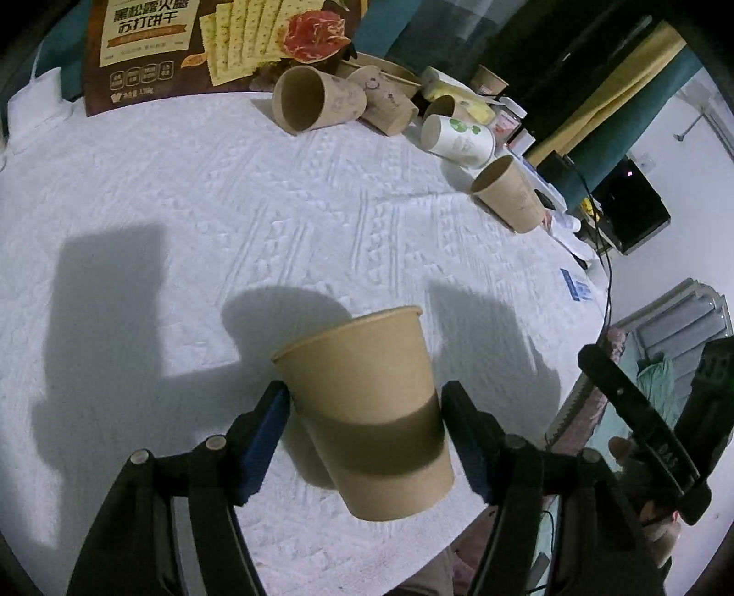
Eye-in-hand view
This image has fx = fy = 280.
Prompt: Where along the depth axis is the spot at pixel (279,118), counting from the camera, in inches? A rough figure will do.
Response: 9

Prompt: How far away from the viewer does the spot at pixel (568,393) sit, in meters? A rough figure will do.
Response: 0.25

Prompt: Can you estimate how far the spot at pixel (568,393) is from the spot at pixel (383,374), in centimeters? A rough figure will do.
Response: 28

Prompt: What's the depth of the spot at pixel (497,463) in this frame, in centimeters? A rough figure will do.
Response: 7

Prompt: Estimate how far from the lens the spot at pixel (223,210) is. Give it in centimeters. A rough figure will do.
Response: 17

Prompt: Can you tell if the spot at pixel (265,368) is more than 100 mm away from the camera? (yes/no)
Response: yes

